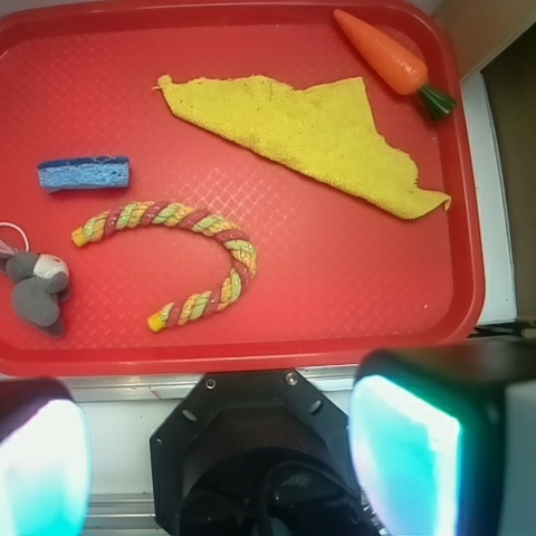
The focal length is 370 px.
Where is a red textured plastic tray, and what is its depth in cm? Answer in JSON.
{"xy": [219, 347], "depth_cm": 28.8}
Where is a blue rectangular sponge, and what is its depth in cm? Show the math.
Position in the image: (84, 174)
Endpoints: (38, 176), (129, 170)
Apparent size = √((129 − 38)² + (176 − 170)²) = 91 px
Actual size ≈ 6.8 cm
Distance from the camera = focal length × actual size / apparent size = 370 × 6.8 / 91 = 27.6 cm
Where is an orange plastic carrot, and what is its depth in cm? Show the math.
Position in the image: (385, 50)
Endpoints: (378, 76), (406, 48)
Apparent size = √((406 − 378)² + (76 − 48)²) = 40 px
Actual size ≈ 3.2 cm
Distance from the camera = focal length × actual size / apparent size = 370 × 3.2 / 40 = 29.6 cm
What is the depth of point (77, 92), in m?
0.300
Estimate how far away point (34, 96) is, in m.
0.300
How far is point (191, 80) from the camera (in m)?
0.299
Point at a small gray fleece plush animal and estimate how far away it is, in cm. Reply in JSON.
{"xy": [36, 286], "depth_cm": 25.4}
